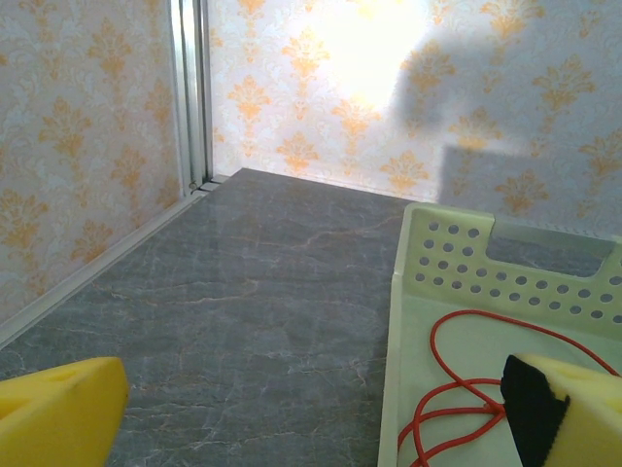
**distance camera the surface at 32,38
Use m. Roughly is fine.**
approximately 0.30 m

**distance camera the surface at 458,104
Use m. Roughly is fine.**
approximately 0.44 m

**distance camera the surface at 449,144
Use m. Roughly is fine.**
approximately 0.46 m

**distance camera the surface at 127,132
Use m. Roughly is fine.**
approximately 0.42 m

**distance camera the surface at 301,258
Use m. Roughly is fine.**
approximately 0.36 m

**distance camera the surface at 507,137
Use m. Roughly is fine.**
approximately 0.44 m

